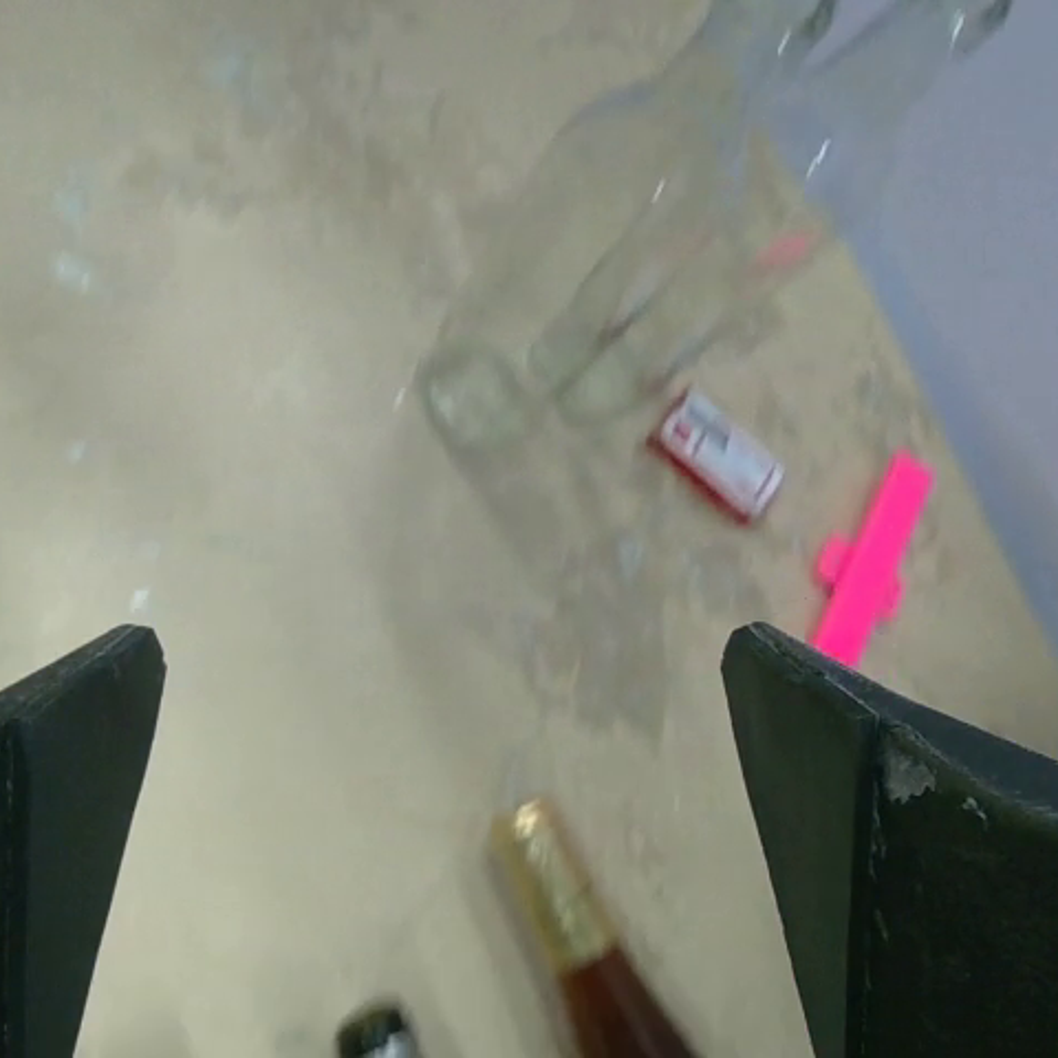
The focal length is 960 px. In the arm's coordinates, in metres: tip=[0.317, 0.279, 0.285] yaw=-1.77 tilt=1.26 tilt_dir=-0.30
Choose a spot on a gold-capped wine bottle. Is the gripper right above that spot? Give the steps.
Gold-capped wine bottle: at (574, 922)
Going straight down, the gripper lands at: (247, 797)
Offset right in the picture: about 0.123 m
Offset up in the picture: about -0.049 m
Picture right, in the arm's axes = (cos(yaw), sin(yaw)) = (cos(-1.77), sin(-1.77)) = (-0.198, -0.980)
Picture up, in the arm's axes = (-sin(yaw), cos(yaw)) = (0.980, -0.198)
Move = offset right * picture right + offset up * picture up = 0.123 * (-0.198, -0.980) + (-0.049) * (0.980, -0.198) = (-0.072, -0.111) m
New position = tip + move = (0.317, 0.279) + (-0.072, -0.111) = (0.245, 0.168) m
Distance to move = sqrt((-0.072)^2 + (-0.111)^2) = 0.132 m
Lined up (within 0.02 m)? 0.132 >= 0.02, so no
